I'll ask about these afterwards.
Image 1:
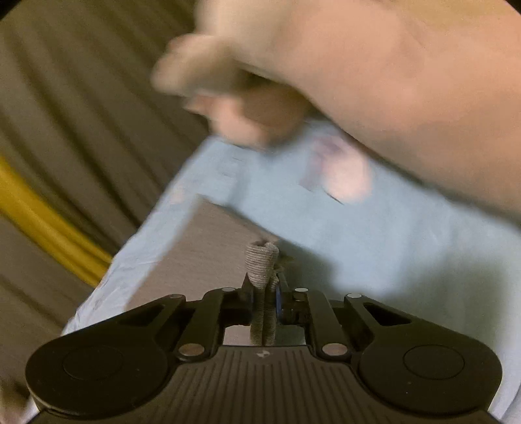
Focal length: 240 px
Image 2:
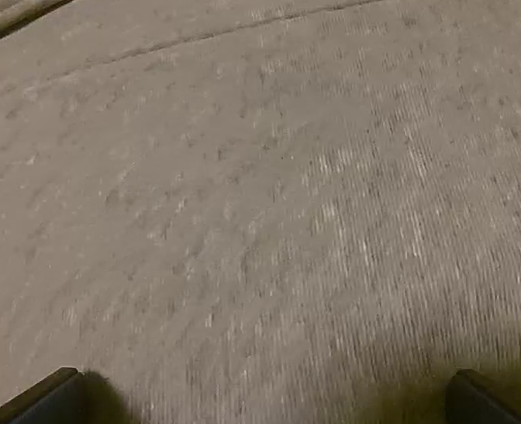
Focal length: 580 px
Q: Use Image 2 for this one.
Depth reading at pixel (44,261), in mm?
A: Relative to the camera, pixel (44,261) sits at a depth of 171 mm.
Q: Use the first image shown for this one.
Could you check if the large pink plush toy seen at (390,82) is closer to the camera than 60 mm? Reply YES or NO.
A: NO
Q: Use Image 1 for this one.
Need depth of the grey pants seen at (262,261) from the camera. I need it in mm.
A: The estimated depth of the grey pants seen at (262,261) from the camera is 113 mm.
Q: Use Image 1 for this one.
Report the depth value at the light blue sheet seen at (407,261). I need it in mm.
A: The distance between the lens and the light blue sheet seen at (407,261) is 155 mm.
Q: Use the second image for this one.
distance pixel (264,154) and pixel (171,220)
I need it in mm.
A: Straight-line distance, pixel (264,154) to pixel (171,220): 36 mm.
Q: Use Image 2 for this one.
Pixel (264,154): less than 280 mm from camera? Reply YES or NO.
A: YES
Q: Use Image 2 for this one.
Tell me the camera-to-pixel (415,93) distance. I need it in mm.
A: Looking through the camera, pixel (415,93) is about 179 mm away.
